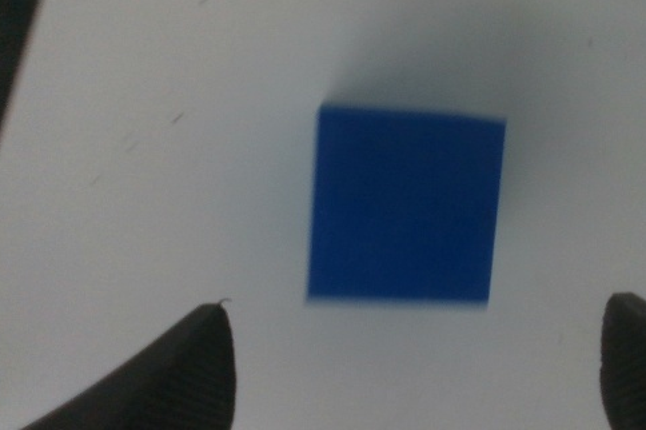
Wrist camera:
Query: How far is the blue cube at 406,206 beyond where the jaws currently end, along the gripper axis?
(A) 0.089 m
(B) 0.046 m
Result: (B) 0.046 m
